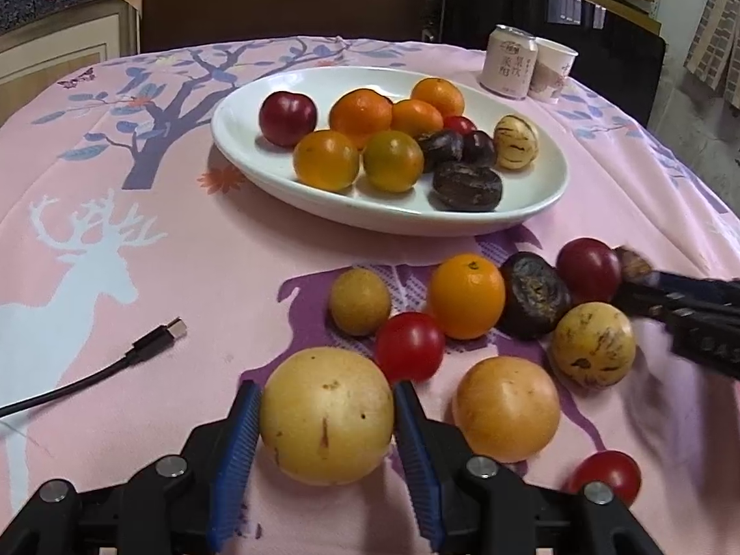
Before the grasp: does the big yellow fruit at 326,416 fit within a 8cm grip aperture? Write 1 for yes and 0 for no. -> 1
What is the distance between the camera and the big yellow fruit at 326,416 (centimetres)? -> I'd estimate 10cm.
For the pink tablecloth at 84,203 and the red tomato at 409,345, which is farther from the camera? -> I think the pink tablecloth.
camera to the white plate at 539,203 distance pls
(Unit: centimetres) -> Approximately 19cm.
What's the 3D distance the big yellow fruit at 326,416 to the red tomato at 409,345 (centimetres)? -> It's about 6cm.
